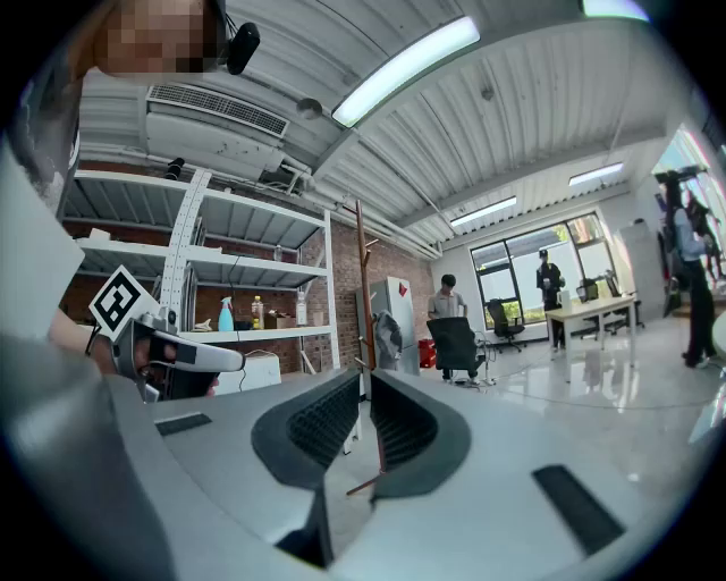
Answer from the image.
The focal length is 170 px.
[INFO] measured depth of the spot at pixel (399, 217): 3123 millimeters
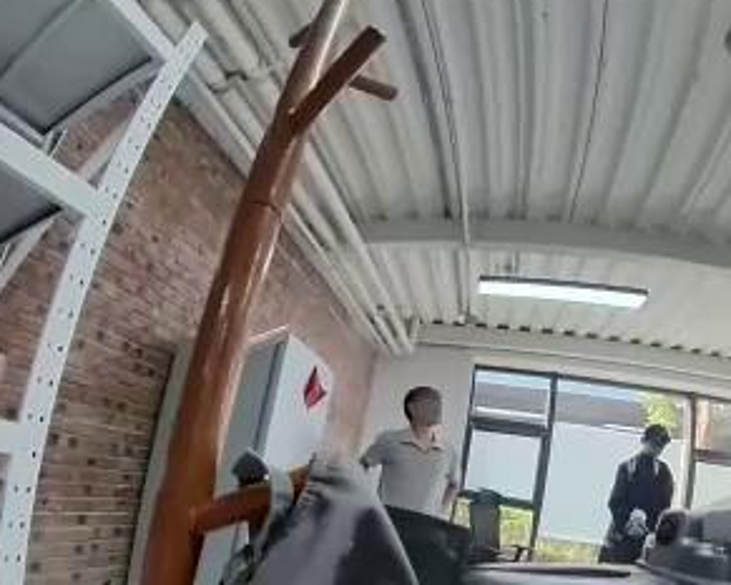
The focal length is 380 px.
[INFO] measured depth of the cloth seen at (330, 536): 138 millimeters
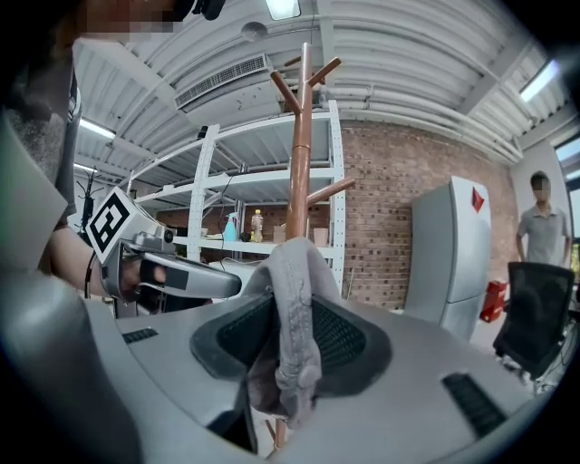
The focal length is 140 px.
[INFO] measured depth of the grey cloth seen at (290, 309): 95 millimeters
